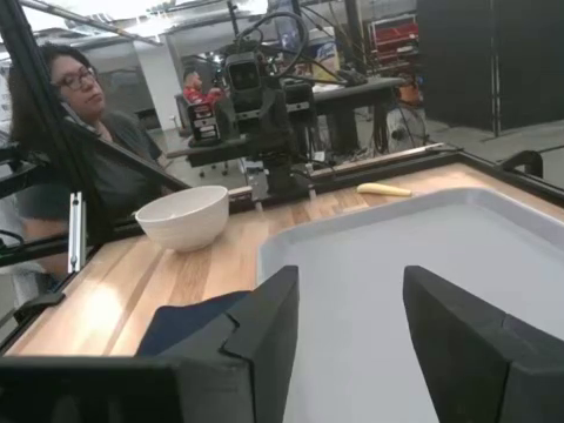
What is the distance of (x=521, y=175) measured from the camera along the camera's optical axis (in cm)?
58.0

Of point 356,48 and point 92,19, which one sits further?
point 92,19

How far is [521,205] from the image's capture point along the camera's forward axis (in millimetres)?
464

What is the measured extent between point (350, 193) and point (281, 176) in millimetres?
137

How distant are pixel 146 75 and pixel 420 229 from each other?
442.5 centimetres

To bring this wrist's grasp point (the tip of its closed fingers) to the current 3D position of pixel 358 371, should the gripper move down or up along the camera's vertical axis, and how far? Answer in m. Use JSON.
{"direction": "down", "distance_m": 0.113}

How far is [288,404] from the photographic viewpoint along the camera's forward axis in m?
0.294

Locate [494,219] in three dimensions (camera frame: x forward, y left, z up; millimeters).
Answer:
(488, -286, -10)

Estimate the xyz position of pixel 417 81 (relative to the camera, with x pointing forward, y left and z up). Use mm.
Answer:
(3890, -1432, 1368)

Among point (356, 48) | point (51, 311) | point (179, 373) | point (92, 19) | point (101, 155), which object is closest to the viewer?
point (179, 373)

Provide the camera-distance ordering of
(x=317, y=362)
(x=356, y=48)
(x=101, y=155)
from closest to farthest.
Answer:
(x=317, y=362) < (x=101, y=155) < (x=356, y=48)

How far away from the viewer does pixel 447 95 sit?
12.219 ft

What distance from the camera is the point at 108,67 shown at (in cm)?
427.7

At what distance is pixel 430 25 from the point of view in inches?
141.19

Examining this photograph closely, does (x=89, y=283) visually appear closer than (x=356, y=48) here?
Yes

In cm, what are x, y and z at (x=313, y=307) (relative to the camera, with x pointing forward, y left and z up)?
(40.3, -3.4, -10.2)

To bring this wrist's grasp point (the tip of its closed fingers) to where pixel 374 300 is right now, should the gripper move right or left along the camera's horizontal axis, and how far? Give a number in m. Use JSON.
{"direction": "right", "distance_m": 0.076}

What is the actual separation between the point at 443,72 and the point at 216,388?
13.830 ft

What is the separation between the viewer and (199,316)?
0.430 m

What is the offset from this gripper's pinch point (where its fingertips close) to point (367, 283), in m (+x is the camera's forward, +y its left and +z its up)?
(0.314, -0.076, -0.062)

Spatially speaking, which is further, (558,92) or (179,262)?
(558,92)

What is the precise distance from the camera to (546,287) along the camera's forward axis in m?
0.342

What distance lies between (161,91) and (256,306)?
15.347 ft

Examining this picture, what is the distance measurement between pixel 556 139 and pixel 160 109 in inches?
157.21

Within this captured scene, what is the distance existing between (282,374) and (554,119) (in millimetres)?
4334

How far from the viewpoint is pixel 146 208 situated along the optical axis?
0.681 meters

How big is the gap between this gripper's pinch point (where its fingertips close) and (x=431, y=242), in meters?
0.402
